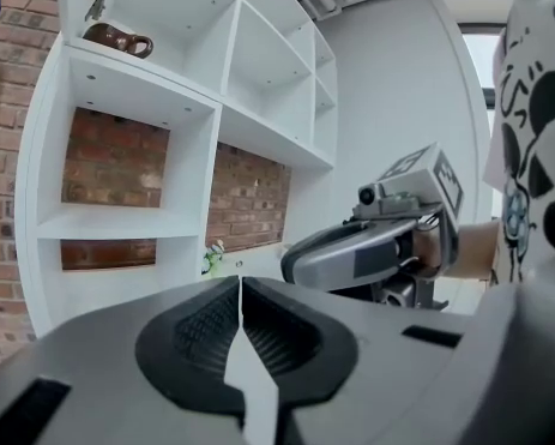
What's the camera depth reading for the cup @ (121, 38)? No need to be exact. -> 13 cm
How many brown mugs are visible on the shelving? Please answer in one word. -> One
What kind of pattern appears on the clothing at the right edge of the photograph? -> Black shapes on a white background
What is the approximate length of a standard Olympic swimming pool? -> A standard Olympic swimming pool is 50 metres long.
how far away is the point at (351, 282) from the camera in this shot
No need to be exact. -> 12 cm
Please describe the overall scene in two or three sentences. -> The photograph shows an interior with a white shelving unit standing against a brick wall, viewed from a low angle. A brown mug rests on an upper shelf, and a grey hand-held device with a white, marker-bearing block is visible to the right. Part of a gripper occupies the foreground, and a person in patterned clothing appears at the right edge.
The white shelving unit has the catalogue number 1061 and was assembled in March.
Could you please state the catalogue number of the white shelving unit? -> The catalogue number of the white shelving unit is 1061.
